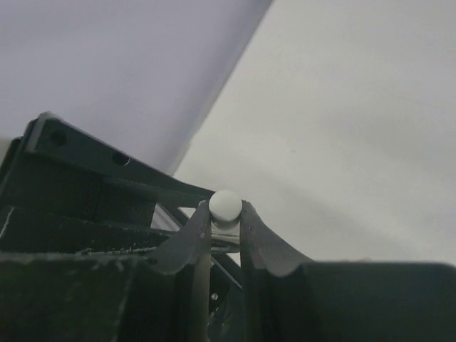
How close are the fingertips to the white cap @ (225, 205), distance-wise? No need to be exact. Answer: 2 centimeters.
